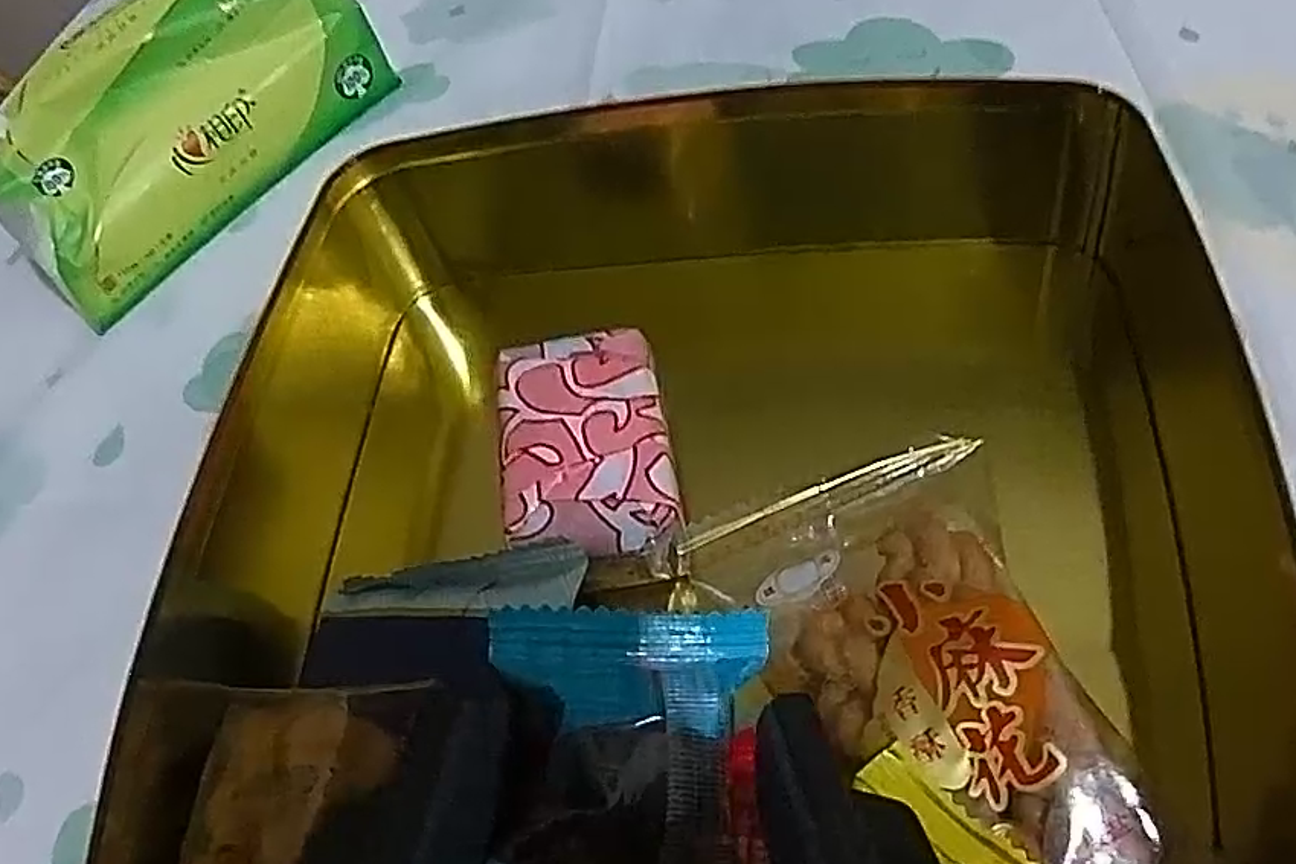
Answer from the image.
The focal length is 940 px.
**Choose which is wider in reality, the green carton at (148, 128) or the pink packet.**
The green carton

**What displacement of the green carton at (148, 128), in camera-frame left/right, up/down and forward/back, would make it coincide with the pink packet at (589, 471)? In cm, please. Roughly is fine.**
Right 14 centimetres, down 11 centimetres, back 8 centimetres

